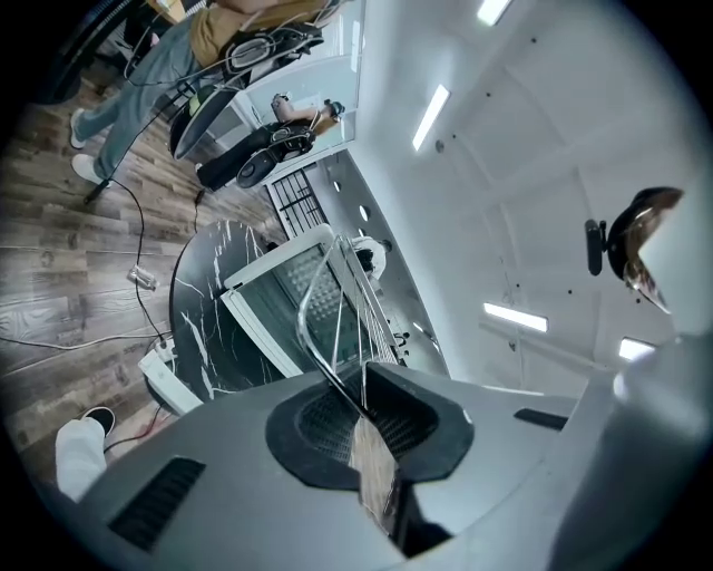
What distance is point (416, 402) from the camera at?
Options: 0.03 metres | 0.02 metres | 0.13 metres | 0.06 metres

0.06 metres

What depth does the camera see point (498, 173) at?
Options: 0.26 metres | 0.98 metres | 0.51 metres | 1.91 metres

1.91 metres

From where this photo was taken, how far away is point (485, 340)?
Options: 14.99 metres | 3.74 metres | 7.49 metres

3.74 metres

